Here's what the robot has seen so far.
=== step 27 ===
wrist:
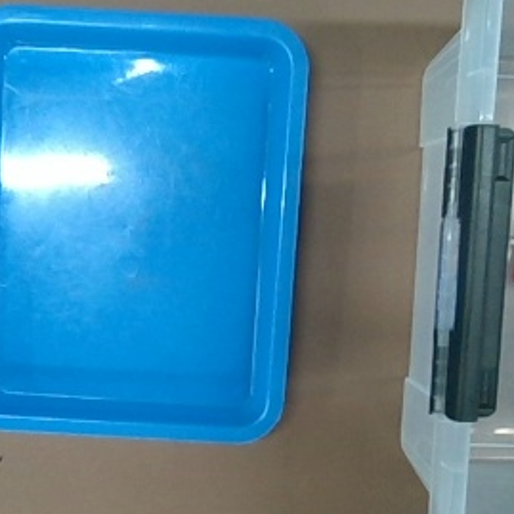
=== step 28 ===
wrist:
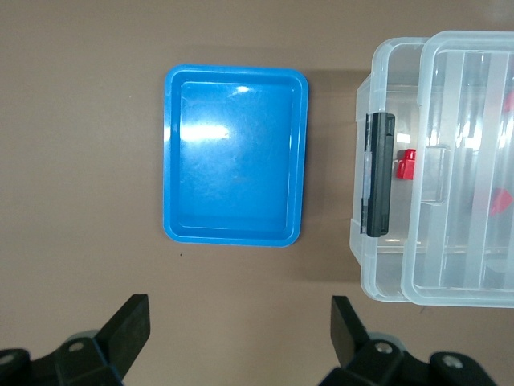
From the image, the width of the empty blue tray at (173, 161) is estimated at 26.5 centimetres.
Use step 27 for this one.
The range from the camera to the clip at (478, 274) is 43.9 centimetres.
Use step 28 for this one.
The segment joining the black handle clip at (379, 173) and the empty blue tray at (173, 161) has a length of 37.1 centimetres.
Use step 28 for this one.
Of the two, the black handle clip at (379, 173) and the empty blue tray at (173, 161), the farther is the empty blue tray.
